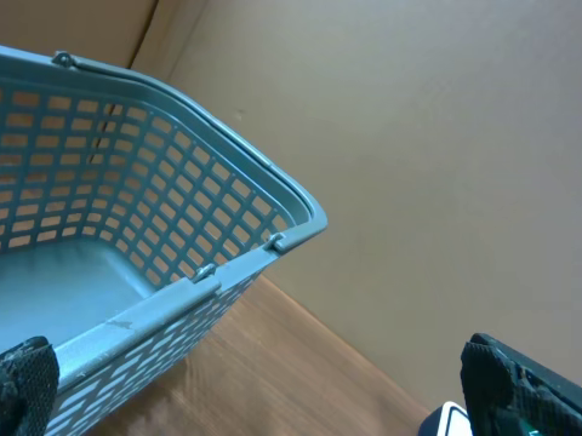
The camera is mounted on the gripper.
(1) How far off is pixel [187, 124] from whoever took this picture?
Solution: 49.3 cm
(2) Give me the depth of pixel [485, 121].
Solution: 63.9 cm
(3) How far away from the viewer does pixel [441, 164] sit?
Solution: 67.2 cm
